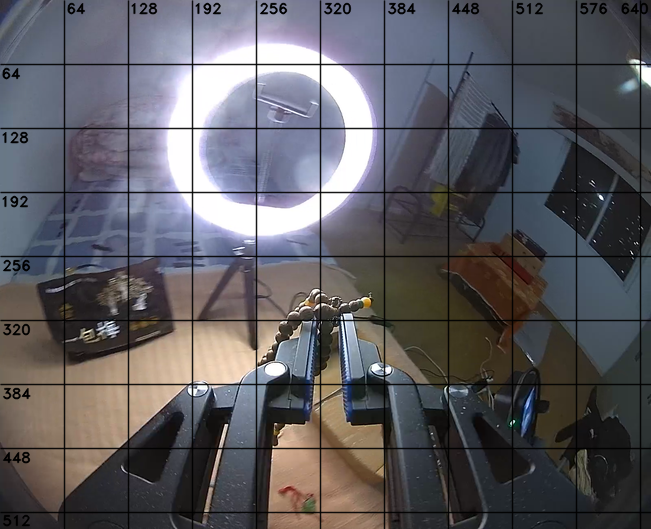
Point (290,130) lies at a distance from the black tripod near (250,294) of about 1.41 m.
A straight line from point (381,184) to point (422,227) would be 0.65 m long.
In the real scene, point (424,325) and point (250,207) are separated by 1.13 m, point to point.
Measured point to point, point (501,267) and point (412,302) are 0.79 m apart.
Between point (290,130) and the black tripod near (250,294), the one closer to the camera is the black tripod near (250,294).
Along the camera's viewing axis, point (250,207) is 0.33 m out.
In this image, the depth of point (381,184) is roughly 2.21 m.
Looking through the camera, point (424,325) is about 1.18 m away.
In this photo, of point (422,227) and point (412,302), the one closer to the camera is point (412,302).
